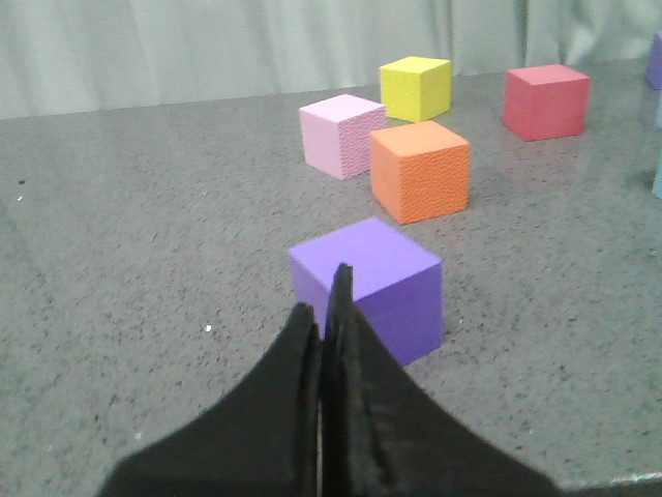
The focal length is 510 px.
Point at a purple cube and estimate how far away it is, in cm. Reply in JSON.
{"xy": [396, 273], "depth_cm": 25.1}
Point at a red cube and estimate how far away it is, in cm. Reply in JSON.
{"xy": [545, 106], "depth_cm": 51.3}
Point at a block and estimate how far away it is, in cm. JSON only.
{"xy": [338, 123], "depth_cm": 45.7}
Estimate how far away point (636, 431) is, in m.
0.232
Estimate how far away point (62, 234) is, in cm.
43.8
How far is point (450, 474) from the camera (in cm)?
6.0
